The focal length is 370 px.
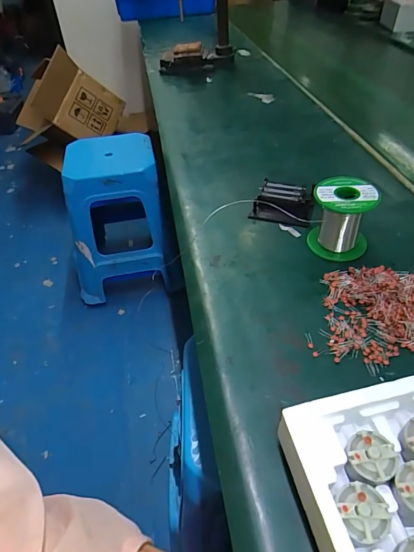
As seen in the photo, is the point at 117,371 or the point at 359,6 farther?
the point at 359,6

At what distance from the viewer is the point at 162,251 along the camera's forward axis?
1310mm

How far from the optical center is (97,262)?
1312mm

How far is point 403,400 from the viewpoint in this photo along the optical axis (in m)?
0.267

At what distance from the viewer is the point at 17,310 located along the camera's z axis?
4.690ft

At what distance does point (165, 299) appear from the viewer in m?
1.380

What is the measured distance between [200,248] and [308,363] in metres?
0.196

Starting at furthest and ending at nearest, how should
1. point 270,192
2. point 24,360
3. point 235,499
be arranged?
point 24,360
point 270,192
point 235,499

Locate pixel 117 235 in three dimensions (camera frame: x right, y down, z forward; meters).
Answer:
(-0.411, -0.183, 1.704)

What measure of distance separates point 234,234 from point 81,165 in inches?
36.19

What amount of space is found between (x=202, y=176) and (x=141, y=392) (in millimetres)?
788

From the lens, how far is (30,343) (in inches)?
52.48

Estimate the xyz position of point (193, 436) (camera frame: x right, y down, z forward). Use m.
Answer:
(-0.021, 0.240, 0.556)

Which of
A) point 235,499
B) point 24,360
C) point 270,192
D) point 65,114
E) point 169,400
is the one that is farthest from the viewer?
point 65,114

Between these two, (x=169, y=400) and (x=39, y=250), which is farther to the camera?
(x=39, y=250)

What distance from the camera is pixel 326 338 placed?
35.6 centimetres

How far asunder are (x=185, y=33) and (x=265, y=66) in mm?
884

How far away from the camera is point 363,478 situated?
236 mm

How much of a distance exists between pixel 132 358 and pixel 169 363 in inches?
4.98

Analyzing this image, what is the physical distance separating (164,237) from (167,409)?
55.7 centimetres

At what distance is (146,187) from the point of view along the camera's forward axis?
118.4 centimetres

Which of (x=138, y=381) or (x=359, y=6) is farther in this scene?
(x=359, y=6)

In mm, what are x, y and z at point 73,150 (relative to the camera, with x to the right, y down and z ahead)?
(-462, -433, 1287)
